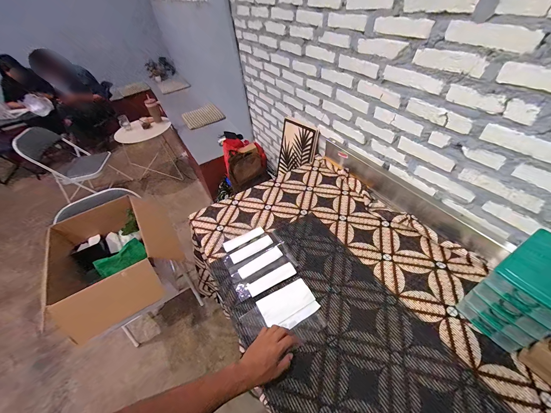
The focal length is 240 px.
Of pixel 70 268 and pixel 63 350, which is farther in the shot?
pixel 63 350

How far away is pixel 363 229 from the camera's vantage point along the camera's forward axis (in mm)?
877

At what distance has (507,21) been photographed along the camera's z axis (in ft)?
1.650

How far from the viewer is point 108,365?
1505 millimetres

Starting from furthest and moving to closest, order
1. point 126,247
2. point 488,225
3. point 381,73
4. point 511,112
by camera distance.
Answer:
point 126,247, point 381,73, point 488,225, point 511,112

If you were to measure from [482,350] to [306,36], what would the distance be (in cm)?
127.0

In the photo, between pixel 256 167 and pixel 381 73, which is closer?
pixel 381 73

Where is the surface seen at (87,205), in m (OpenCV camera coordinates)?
(-0.995, -0.003, 1.252)

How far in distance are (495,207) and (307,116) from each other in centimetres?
94.2

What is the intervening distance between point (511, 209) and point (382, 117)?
48.1 centimetres

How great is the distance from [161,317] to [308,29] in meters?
1.859

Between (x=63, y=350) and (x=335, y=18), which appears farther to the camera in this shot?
(x=63, y=350)

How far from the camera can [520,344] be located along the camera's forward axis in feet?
1.744

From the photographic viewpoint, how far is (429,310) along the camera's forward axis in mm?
654

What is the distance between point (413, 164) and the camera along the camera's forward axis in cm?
86.1

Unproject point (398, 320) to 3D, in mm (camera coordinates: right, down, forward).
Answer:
(335, 309, 642)

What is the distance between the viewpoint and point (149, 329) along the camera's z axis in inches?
61.72

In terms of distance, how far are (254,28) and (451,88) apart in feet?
4.058

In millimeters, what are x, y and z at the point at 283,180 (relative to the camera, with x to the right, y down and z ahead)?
(36, -125, 1136)

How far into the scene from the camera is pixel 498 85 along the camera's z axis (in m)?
0.555

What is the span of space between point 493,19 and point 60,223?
5.941 feet

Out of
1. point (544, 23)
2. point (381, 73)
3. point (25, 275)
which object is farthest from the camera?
point (25, 275)

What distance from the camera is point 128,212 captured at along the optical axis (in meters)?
1.266
